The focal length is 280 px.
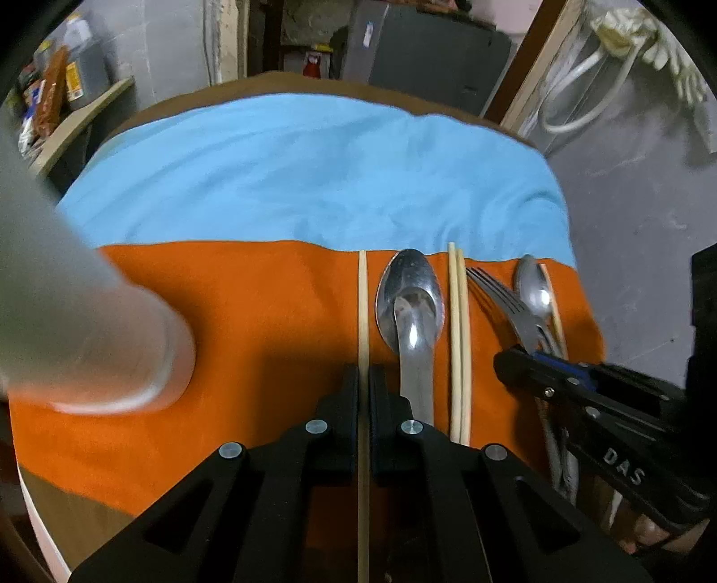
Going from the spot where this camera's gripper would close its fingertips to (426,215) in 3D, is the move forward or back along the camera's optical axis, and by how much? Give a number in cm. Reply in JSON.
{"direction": "forward", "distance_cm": 4.2}

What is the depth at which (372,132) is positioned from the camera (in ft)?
0.604

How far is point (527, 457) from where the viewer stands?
0.121 metres

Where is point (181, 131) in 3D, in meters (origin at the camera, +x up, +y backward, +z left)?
(0.134, -0.150, 0.140)

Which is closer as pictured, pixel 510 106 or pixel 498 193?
pixel 498 193

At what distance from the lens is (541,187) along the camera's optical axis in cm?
21.0

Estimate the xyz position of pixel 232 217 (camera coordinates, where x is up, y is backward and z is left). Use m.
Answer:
(0.049, -0.141, 0.073)

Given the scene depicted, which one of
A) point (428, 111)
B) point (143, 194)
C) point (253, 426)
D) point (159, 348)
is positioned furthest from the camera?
point (428, 111)

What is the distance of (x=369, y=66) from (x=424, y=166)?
0.822m

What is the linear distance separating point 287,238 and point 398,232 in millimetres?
66

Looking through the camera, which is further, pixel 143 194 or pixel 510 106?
pixel 510 106

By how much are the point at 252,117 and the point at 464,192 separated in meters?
0.173

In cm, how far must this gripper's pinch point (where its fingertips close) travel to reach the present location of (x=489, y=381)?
7.3

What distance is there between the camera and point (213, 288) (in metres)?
0.126

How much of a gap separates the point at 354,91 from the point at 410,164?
119 millimetres

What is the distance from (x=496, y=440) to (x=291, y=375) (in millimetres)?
113

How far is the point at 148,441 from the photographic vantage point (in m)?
0.089

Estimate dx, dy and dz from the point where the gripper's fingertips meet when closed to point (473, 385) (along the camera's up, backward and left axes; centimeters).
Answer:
(-0.9, -0.3, -6.1)

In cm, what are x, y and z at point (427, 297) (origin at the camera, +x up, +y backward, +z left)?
(0.3, -13.5, -3.4)

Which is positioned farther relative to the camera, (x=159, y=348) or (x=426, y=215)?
(x=426, y=215)

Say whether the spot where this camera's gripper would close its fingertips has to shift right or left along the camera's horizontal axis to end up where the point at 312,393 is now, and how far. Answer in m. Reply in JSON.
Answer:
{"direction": "left", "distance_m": 0.021}

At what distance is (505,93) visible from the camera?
511 mm

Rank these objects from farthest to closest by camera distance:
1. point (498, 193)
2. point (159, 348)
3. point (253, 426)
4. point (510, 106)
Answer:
point (510, 106)
point (498, 193)
point (253, 426)
point (159, 348)

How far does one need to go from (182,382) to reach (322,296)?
0.266ft

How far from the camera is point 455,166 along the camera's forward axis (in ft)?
0.631

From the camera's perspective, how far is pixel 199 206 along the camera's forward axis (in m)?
0.137

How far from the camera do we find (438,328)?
136 mm
